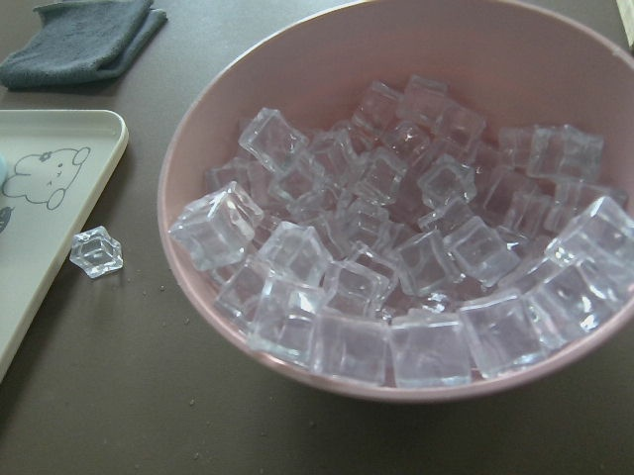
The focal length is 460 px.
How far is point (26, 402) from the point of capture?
256 millimetres

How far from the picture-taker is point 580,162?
0.648 feet

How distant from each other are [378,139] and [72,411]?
0.729 feet

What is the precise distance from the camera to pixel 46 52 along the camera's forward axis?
0.44 meters

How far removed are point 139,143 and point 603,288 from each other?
0.32 meters

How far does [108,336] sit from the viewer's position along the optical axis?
269 mm

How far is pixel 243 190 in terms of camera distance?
21.1 centimetres

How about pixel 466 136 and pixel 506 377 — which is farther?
pixel 466 136

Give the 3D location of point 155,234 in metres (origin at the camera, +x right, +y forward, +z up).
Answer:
(-0.107, 0.305, 0.004)

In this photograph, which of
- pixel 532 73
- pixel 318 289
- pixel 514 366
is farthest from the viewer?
pixel 532 73

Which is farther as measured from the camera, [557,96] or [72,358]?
[72,358]

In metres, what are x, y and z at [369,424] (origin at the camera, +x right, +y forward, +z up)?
(0.025, 0.220, -0.088)

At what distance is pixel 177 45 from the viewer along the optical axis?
41.7 cm

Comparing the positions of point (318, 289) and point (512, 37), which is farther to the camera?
point (512, 37)

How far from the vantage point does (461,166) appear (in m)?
0.23

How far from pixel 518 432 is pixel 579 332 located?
0.324 ft

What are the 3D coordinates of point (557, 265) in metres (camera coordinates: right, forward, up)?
(0.075, 0.145, -0.008)

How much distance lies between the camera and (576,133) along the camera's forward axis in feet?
0.66

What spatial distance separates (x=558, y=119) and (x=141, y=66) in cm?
34.4

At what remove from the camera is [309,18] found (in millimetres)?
232

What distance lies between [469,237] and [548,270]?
58 millimetres

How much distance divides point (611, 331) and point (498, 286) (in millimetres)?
60

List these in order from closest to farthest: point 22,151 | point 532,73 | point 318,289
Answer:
point 318,289 < point 532,73 < point 22,151
